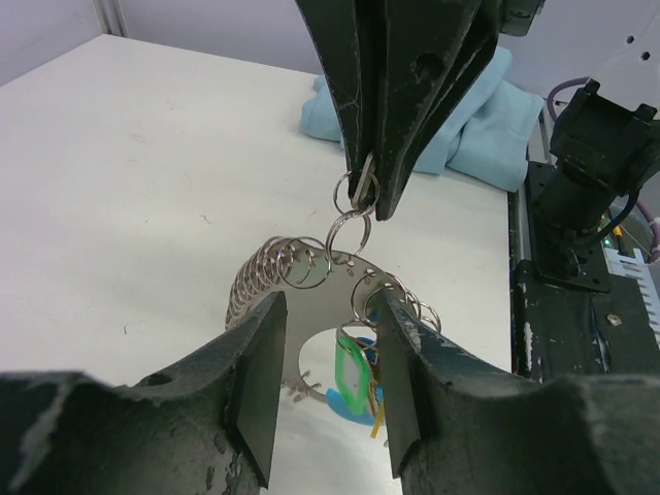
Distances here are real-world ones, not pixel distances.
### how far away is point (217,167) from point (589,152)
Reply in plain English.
The estimated distance from point (217,167) to point (589,152) is 38.1 cm.

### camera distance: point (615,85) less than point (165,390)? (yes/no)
No.

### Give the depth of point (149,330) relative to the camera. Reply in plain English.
The range from the camera to point (149,330) is 32.1 cm.

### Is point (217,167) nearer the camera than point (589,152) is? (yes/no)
No.

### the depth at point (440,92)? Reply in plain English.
The camera sees point (440,92) at a depth of 13.5 cm.

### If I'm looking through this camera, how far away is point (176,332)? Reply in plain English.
The picture puts point (176,332) at a depth of 32.3 cm.

